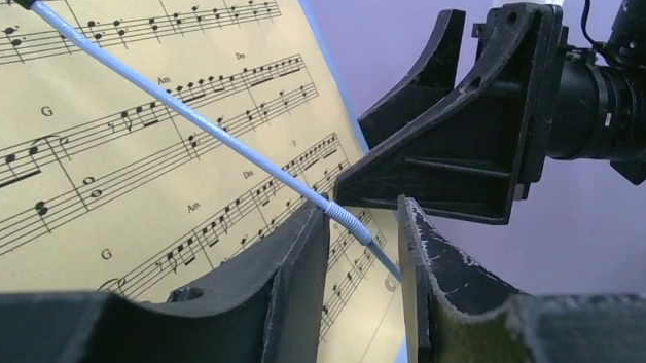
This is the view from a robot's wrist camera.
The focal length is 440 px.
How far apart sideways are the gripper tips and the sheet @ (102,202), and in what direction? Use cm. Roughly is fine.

About 8 cm left, I think.

